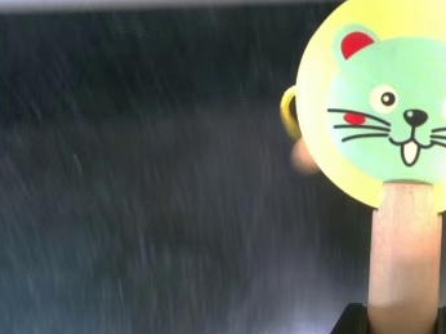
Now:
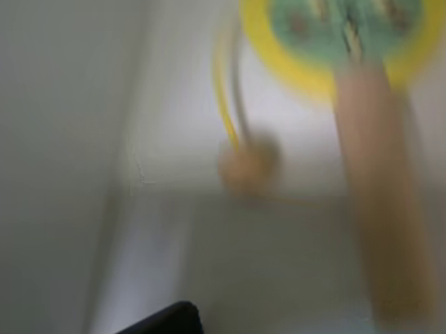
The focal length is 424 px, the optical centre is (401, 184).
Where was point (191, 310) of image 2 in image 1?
on the gripper
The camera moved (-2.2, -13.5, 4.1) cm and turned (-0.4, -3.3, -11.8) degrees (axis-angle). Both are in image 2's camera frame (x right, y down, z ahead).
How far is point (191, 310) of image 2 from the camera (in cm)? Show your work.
Same point in image 1: it moves with the camera, so can't triangulate
Estimated depth ≈ 9.3 cm
